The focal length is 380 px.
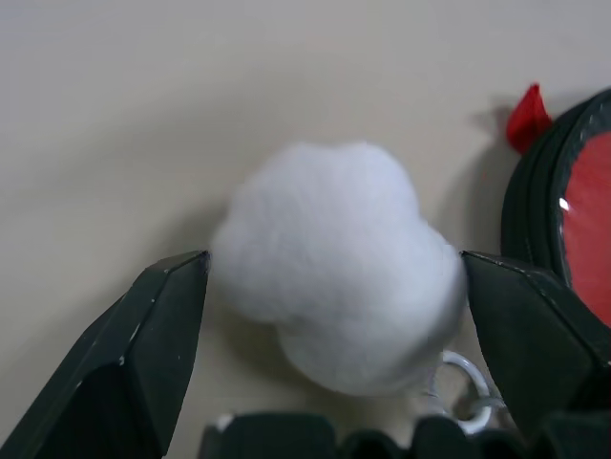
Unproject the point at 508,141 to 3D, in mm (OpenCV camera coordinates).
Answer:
(82, -37, 152)

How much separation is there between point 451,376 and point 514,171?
8.5 cm

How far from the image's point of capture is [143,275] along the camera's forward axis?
0.076m

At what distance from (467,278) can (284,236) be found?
5.0cm

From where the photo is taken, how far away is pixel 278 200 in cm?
8.5

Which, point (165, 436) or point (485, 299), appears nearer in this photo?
point (165, 436)

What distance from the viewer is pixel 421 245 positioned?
0.284 feet

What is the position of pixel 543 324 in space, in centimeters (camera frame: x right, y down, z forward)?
(4.3, 1.7, 6.7)

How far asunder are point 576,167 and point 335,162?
10.7 cm

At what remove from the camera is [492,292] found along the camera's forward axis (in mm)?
88

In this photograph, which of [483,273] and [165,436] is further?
[483,273]

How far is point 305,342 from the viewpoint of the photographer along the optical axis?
8.8cm

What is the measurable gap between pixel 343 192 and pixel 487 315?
46 mm

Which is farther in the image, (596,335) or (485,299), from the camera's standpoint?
(485,299)

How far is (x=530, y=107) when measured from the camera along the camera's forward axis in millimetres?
144

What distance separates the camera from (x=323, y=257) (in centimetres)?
7.9

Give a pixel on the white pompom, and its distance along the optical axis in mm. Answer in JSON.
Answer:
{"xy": [339, 273], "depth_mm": 79}

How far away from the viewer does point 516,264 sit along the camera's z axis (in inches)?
3.35
